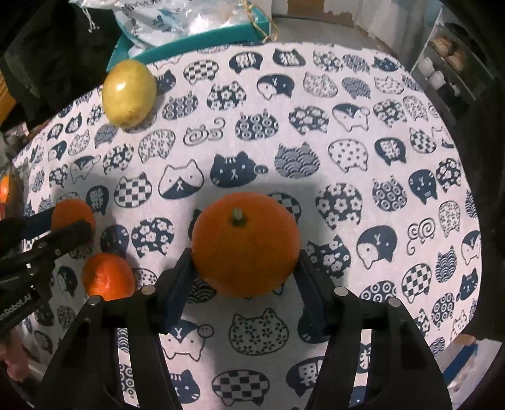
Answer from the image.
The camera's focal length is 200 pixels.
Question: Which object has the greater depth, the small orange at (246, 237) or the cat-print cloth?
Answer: the cat-print cloth

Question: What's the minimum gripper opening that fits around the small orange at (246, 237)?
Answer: about 2.3 inches

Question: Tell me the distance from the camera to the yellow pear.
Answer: about 5.4 inches

